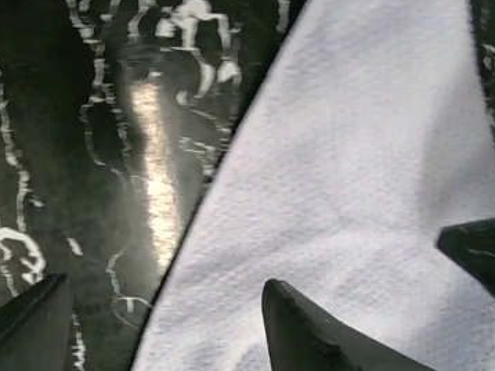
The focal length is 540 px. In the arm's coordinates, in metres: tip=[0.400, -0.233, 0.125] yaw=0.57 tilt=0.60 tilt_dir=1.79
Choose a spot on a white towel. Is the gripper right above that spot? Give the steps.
White towel: pixel (362, 152)
Spot straight below the gripper: (115, 190)
Offset right in the picture ≈ 0.125 m
Offset up in the picture ≈ 0.015 m
Picture right, in the arm's axes = (cos(yaw), sin(yaw)) = (cos(0.57), sin(0.57)) = (0.842, 0.540)
Picture up, in the arm's axes = (-sin(yaw), cos(yaw)) = (-0.540, 0.842)
Move = offset right × picture right + offset up × picture up = 0.125 × (0.842, 0.540) + 0.015 × (-0.540, 0.842) = (0.097, 0.080) m
Goal = tip + move = (0.400, -0.233) + (0.097, 0.080) = (0.497, -0.153) m
Distance to move = √(0.097² + 0.080²) = 0.126 m
Lined up (within 0.02 m)? 0.126 ≥ 0.02, so no
